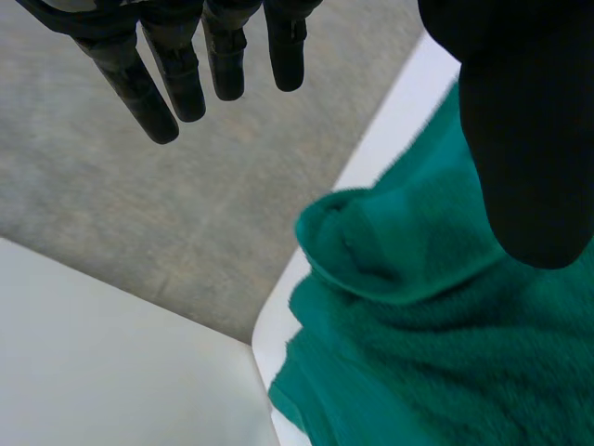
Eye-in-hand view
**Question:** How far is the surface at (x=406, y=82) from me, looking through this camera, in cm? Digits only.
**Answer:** 48

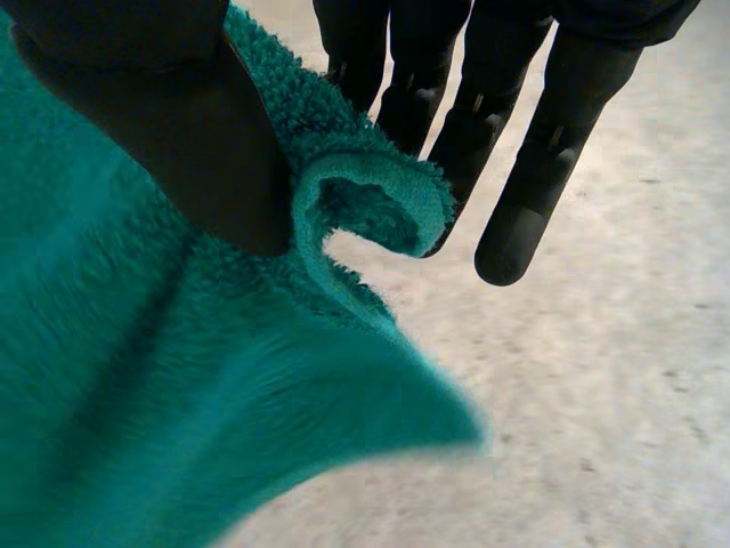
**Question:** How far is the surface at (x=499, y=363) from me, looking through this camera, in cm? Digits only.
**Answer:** 57

